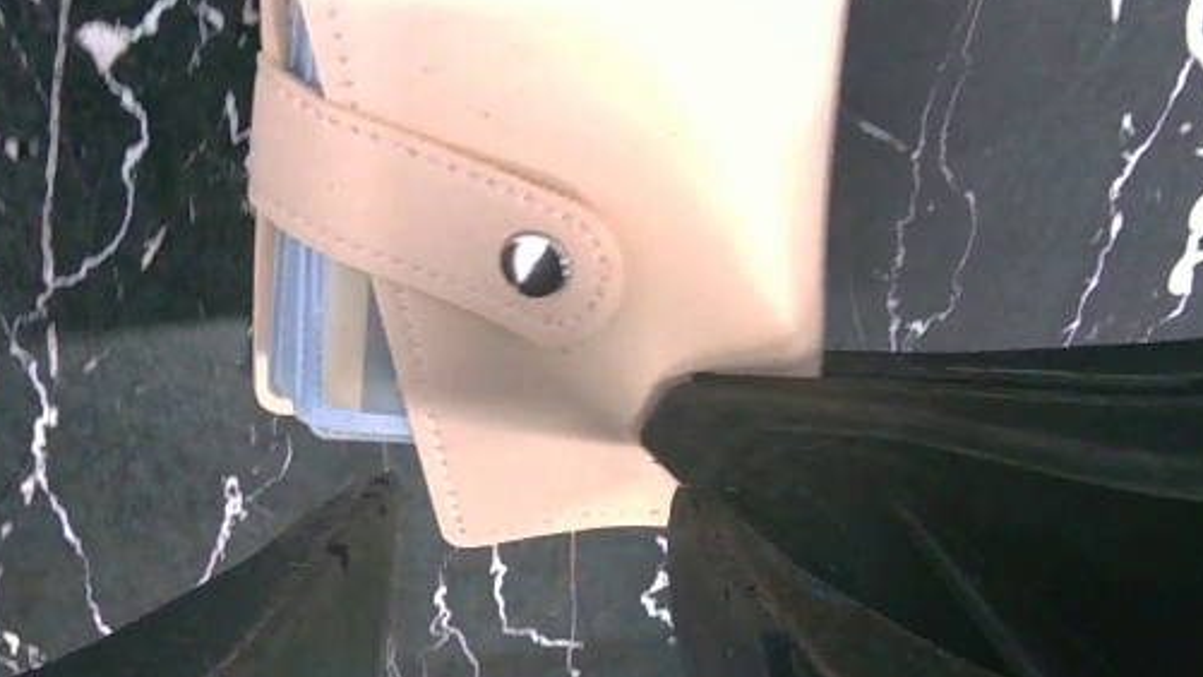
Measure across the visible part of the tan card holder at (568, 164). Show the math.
True span ≈ 7.8 cm
Endpoints: (252, 151), (828, 176)
Span in the image = √((828 − 252)² + (176 − 151)²) = 577 px
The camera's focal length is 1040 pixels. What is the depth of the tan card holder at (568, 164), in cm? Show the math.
Distance = focal length × true span ÷ span in the image = 1040 × 7.8 ÷ 577 = 14.1 cm
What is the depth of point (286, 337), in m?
0.158
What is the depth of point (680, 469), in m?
0.158
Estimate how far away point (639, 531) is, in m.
0.224
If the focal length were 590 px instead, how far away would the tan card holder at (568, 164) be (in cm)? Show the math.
Distance = focal length × true span ÷ span in the image = 590 × 7.8 ÷ 577 = 8.0 cm
